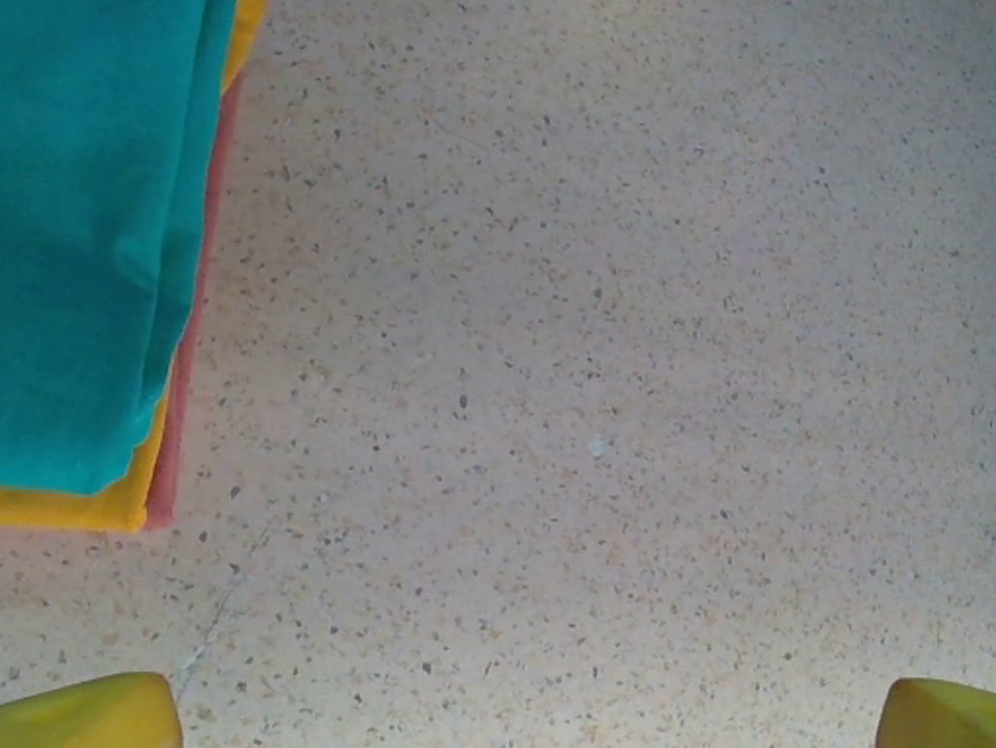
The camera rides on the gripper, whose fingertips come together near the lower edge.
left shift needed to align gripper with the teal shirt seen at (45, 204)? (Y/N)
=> Y
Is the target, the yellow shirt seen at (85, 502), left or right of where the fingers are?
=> left
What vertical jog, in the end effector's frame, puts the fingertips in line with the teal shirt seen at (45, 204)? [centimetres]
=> up: 3.8 centimetres
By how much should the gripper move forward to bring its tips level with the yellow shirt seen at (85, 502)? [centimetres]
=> 11.4 centimetres
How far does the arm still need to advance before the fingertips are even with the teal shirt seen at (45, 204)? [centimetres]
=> 13.0 centimetres
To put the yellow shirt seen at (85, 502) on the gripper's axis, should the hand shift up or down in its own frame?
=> down
